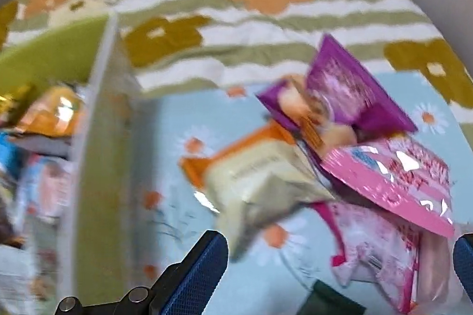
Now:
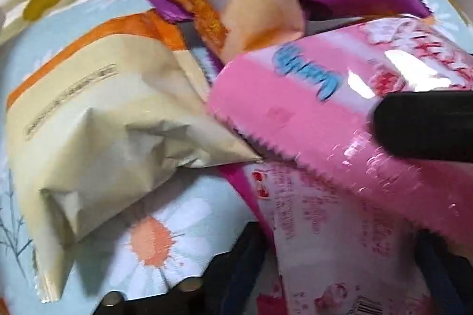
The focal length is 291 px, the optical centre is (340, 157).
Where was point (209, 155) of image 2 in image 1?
[314, 196]
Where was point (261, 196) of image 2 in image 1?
[335, 215]
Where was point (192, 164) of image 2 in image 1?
[304, 200]
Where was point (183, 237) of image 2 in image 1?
[292, 234]
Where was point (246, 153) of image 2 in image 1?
[329, 196]
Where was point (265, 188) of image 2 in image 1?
[338, 211]
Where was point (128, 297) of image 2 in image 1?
[258, 262]
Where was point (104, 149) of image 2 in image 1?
[275, 189]
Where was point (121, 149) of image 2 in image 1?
[281, 190]
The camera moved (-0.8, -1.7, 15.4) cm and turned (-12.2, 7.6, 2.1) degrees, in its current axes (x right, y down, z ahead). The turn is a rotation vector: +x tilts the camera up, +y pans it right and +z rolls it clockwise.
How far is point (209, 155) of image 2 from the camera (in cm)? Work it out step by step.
Match in image 1: (314, 196)
Lens distortion: too large to triangulate
Estimated depth ~ 10.2 cm
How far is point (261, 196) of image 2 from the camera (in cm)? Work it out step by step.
Match in image 1: (335, 215)
Lens distortion: small
With the camera's turn undone = (335, 215) rotated by (12.2, -7.6, -2.1) degrees = (297, 153)
Parallax in y = 153 - 196 = -43 px
Pixels from centre = 153 - 157 = -4 px
Depth = (focal length * move down - pixels from centre * move ahead) / parallax = (291 * (-1.7) - (-4) * 15.4) / (-43) = (-494.7 - (-61.6)) / (-43) = -433.1 / (-43) = 10.1 cm
